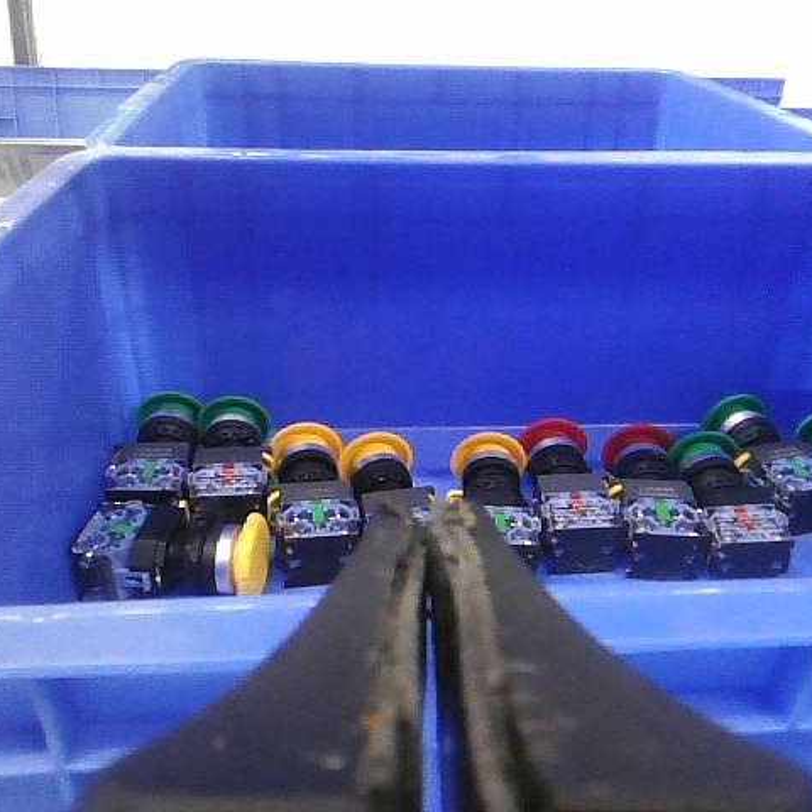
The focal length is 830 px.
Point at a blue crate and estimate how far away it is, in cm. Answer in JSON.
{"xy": [281, 105], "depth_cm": 70.0}
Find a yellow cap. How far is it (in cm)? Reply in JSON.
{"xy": [488, 440], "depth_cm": 42.0}
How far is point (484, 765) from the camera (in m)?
0.063
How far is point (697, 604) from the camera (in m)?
0.154
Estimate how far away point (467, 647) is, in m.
0.081
